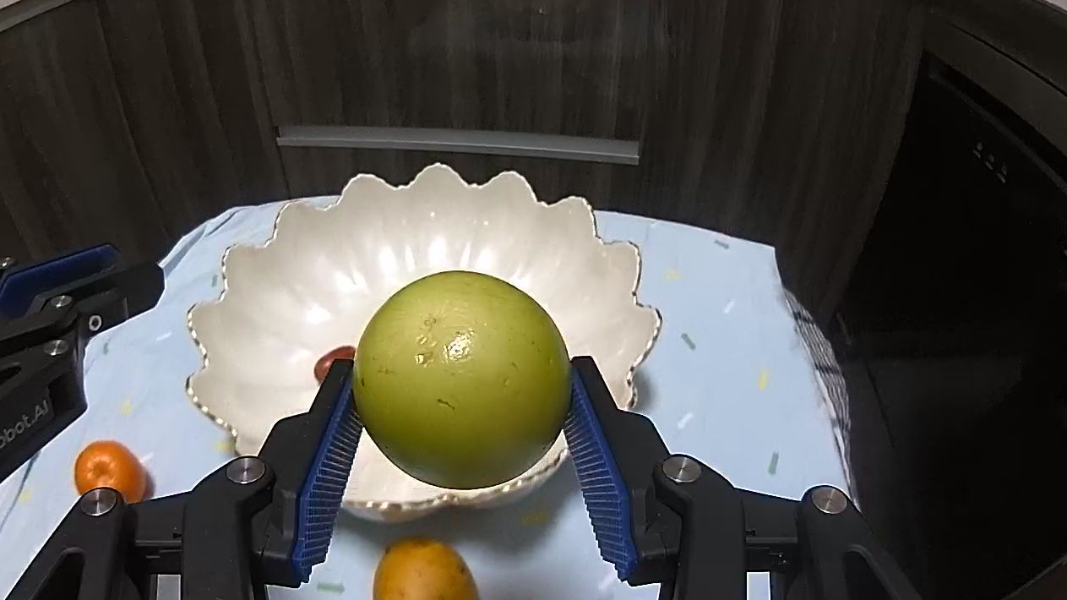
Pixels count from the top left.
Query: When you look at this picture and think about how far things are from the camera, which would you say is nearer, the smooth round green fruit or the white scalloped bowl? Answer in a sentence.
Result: Between the smooth round green fruit and the white scalloped bowl, the one that comes first in depth is the smooth round green fruit.
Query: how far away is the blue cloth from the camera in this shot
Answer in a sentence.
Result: The distance from the camera to the blue cloth is 0.300 m.
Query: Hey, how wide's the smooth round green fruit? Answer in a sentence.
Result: To grasp the smooth round green fruit, the gripper must open about 0.043 m.
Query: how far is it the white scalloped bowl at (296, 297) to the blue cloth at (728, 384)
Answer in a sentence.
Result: The distance separating the white scalloped bowl at (296, 297) and the blue cloth at (728, 384) is roughly 0.309 m.
